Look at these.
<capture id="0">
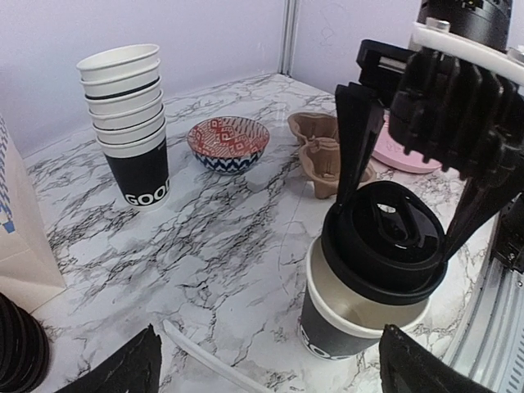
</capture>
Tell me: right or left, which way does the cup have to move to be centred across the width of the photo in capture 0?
Right.
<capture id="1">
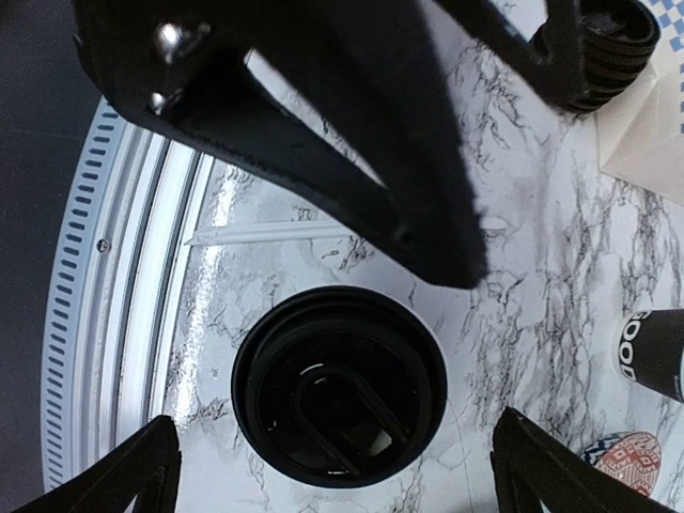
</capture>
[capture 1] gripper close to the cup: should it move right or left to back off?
Left.
